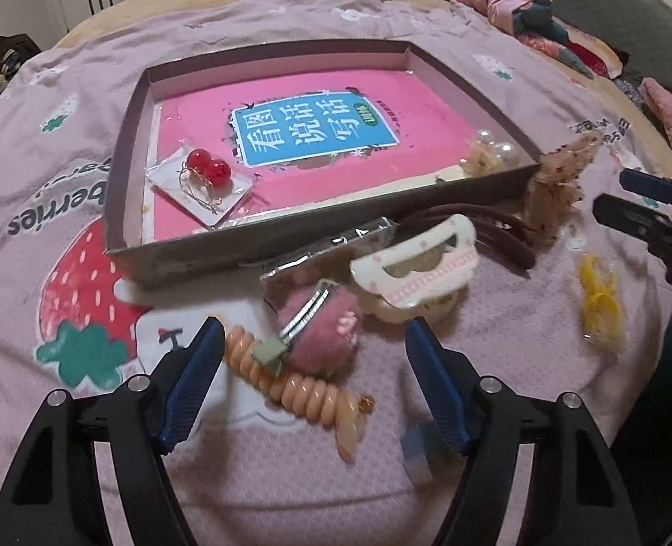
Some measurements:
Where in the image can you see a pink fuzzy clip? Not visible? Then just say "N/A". (324, 333)
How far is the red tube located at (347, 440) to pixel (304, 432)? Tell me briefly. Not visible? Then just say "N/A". N/A
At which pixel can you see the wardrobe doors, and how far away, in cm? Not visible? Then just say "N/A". N/A
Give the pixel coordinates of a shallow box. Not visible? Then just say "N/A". (129, 168)
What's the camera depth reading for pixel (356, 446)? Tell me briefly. 11.8 centimeters.
